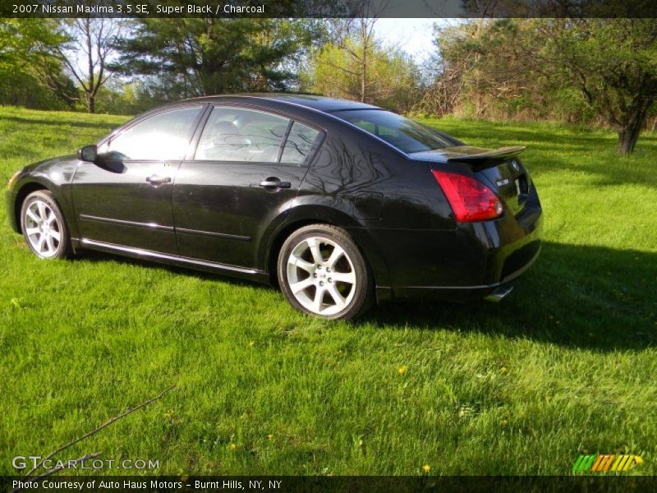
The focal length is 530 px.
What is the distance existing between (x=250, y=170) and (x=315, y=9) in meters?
23.4

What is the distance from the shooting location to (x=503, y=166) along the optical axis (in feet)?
11.8

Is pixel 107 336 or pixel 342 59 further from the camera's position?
pixel 342 59

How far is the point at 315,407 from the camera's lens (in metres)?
2.63

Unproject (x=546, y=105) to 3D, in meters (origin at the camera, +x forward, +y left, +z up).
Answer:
(26.27, -10.83, 7.00)

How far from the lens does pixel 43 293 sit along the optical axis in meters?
4.00

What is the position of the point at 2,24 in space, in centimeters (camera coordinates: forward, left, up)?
(1903, 1172, 799)

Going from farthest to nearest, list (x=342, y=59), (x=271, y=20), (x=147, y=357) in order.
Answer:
1. (x=342, y=59)
2. (x=271, y=20)
3. (x=147, y=357)

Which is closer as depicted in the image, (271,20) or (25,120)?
(25,120)

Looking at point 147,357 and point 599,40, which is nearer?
point 147,357

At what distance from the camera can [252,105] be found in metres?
4.01

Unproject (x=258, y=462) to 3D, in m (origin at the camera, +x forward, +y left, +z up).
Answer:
(2.27, 0.30, -0.92)

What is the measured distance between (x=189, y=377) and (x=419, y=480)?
4.39ft

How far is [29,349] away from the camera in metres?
3.12

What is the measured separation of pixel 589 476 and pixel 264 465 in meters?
1.36

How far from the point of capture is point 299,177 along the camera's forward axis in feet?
11.8

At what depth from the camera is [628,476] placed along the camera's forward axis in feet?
7.23

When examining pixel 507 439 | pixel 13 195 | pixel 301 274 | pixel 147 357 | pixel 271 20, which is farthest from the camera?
pixel 271 20

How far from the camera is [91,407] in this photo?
260 cm

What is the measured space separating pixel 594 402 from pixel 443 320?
1.16 m

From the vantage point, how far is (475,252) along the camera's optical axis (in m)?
3.18

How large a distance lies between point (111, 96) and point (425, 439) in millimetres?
70550

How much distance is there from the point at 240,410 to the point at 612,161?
12617 millimetres
